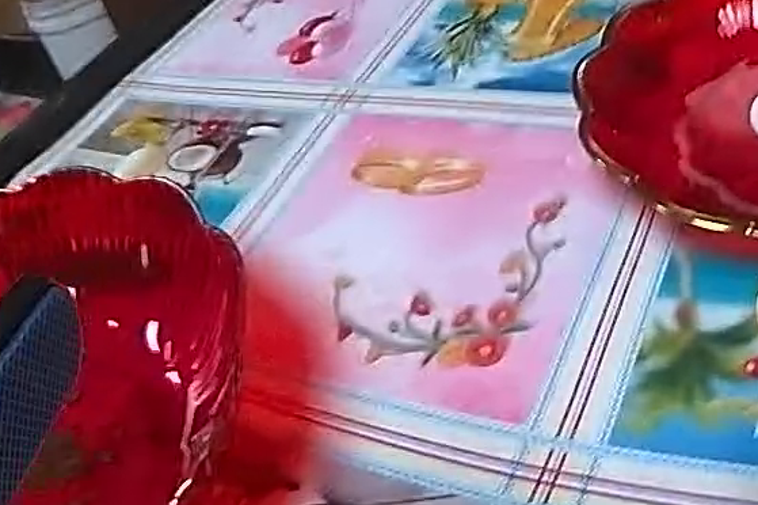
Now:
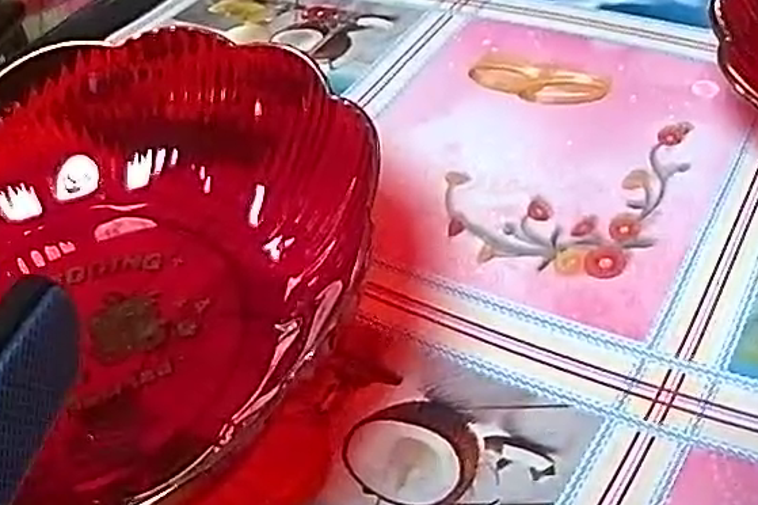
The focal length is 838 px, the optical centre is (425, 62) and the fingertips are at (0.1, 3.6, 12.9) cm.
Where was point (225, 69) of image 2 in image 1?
[115, 205]
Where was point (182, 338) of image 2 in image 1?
[101, 466]
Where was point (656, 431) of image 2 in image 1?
out of view
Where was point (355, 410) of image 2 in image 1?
out of view
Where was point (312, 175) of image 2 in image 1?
[200, 303]
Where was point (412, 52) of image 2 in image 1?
[298, 157]
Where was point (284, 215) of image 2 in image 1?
[179, 342]
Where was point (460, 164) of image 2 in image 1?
[346, 268]
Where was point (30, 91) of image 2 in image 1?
out of view
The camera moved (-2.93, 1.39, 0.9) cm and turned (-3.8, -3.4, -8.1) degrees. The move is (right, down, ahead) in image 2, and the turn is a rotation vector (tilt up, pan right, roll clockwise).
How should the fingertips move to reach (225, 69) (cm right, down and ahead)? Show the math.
Same point in image 1: (115, 205)
Lens distortion: too large to triangulate
Depth by eye ≈ 26.4 cm
Right of the camera = (x − centre x) × depth / focal length = (225 − 425) × 26.4 / 838 = -6.3 cm
Down from the camera = (y − centre y) × depth / focal length = (69 − 62) × 26.4 / 838 = 0.2 cm
From the fingertips = (right, down, depth) − fingertips = (-6.3, 0.2, 26.4) − (0.1, 3.6, 12.9) = (-6.4, -3.4, 13.5) cm
Is that point where the fingertips would close? no
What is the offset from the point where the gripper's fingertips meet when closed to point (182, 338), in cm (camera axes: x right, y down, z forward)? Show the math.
Same point in image 1: (101, 466)
Lens distortion: too large to triangulate
Depth by eye ≈ 21.7 cm
Right of the camera ≈ -6.8 cm
Down from the camera ≈ 7.7 cm
From the fingertips = (right, down, depth) − fingertips = (-6.8, 7.7, 21.7) − (0.1, 3.6, 12.9) = (-6.9, 4.1, 8.8) cm
Is that point where the fingertips would close? no
